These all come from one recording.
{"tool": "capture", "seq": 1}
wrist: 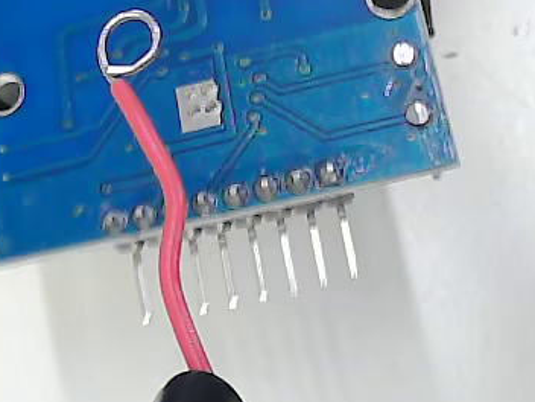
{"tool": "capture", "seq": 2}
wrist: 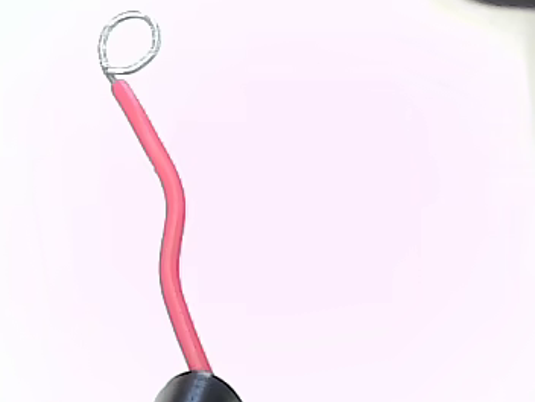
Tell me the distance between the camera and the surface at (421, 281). 31.4 cm
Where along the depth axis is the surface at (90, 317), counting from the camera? 32.3 cm
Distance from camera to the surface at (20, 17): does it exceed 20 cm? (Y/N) Y
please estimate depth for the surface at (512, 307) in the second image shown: 30.6 cm
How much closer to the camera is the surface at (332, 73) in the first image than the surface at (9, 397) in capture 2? 14.3 cm
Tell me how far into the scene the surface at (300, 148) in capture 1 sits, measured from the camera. 16.6 cm
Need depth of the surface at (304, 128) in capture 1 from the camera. 16.7 cm
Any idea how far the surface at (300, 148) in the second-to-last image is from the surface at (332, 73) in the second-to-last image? 1.3 cm
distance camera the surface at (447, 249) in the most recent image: 31.9 cm
